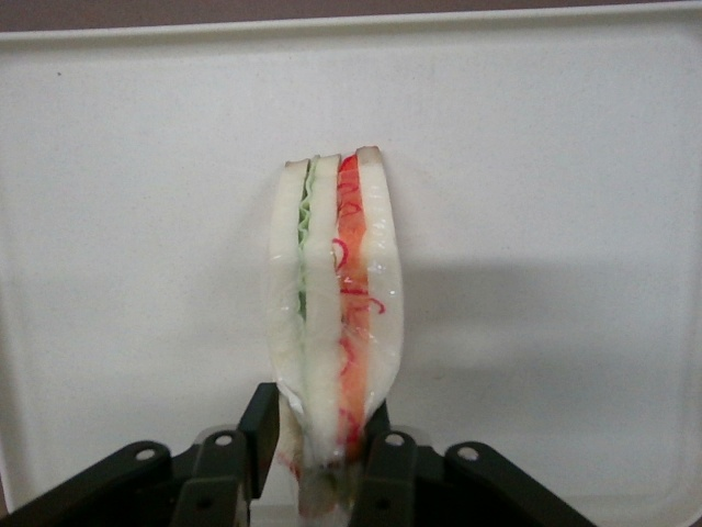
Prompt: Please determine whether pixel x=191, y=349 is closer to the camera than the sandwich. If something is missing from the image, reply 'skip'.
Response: no

